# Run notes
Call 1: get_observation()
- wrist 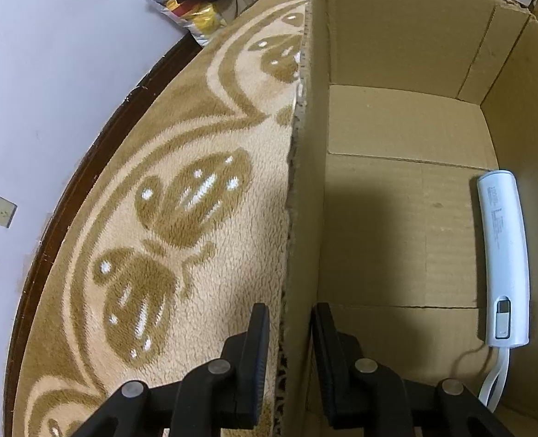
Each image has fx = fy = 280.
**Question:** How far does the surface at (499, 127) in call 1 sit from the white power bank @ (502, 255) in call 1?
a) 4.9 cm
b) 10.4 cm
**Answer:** b)

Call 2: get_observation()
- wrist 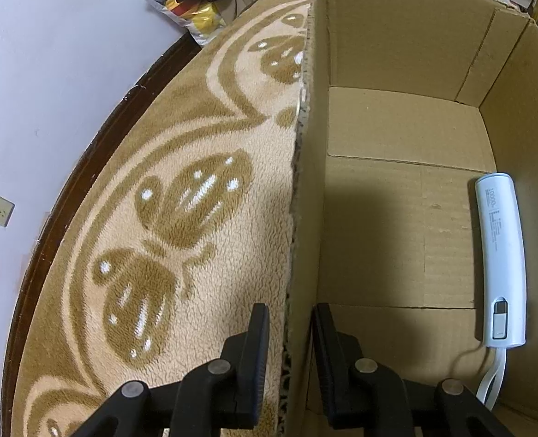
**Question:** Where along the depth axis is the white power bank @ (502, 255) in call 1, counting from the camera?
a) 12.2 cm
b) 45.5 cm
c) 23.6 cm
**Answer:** a)

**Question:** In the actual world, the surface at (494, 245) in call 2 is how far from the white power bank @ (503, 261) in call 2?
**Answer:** 1.1 cm

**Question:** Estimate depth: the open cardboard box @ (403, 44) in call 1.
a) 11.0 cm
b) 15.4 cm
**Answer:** b)

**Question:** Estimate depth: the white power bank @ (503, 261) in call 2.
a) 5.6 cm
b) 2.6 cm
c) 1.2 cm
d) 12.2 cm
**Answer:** d)

